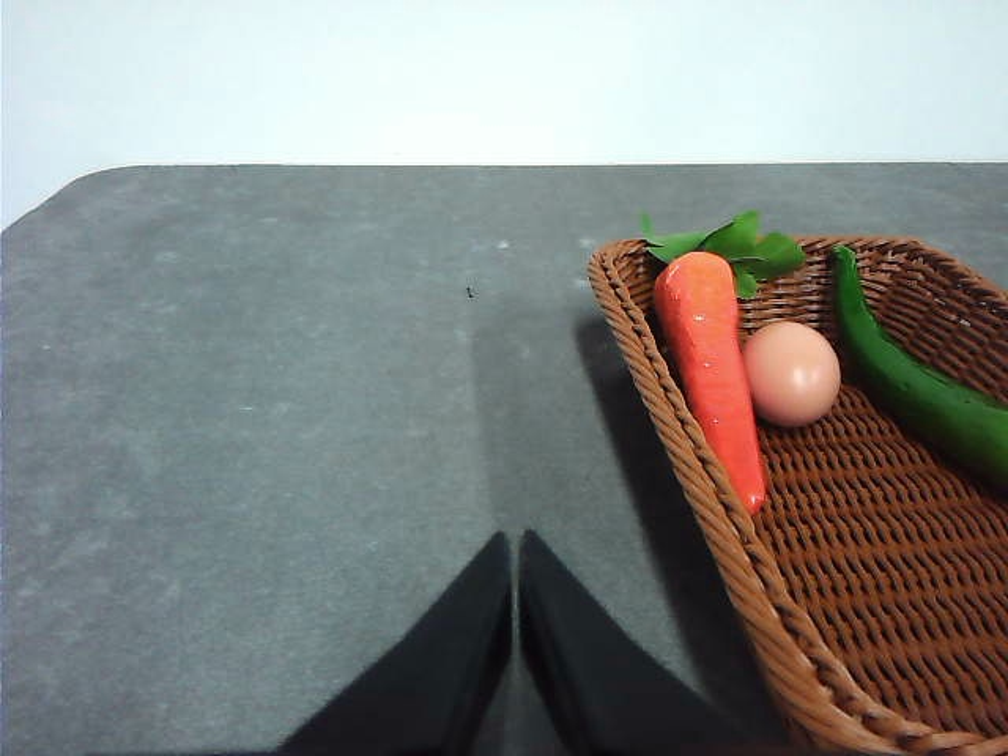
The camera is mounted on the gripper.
To shrink the gap between the long green pepper at (922, 396) and the carrot, which way in the picture should the long green pepper at (922, 396) be slid, left or right?
=> Left.
The arm nudges the carrot directly toward the long green pepper at (922, 396). In which image direction does the carrot move, left or right?
=> Right.
